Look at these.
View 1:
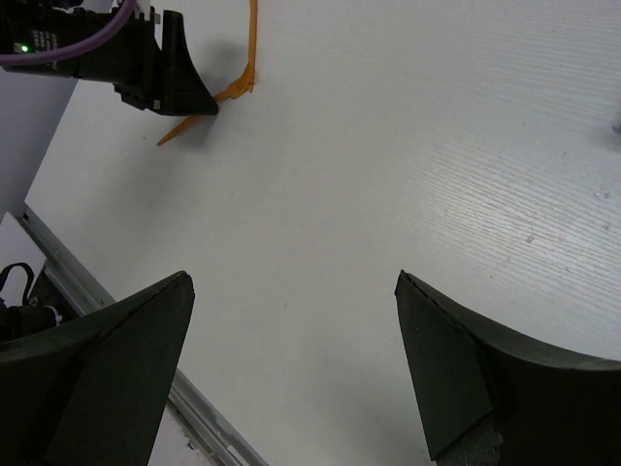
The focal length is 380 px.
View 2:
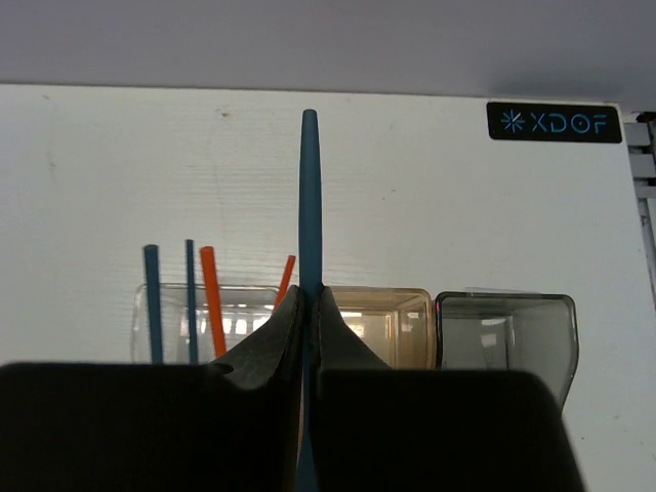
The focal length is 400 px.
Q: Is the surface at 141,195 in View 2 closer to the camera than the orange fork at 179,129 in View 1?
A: Yes
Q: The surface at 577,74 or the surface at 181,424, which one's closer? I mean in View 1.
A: The surface at 577,74
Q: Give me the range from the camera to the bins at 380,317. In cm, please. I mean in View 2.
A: About 28.2 cm
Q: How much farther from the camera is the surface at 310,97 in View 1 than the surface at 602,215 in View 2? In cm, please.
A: 9.7 cm
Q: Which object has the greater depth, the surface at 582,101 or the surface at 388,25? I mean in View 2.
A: The surface at 582,101
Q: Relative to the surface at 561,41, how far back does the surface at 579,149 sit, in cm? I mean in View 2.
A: About 5.4 cm
